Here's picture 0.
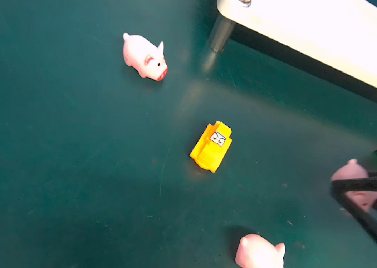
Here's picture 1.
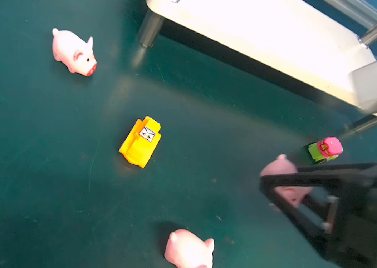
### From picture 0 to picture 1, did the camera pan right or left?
right

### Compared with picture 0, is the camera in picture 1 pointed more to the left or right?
right

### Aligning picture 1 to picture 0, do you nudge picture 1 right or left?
right

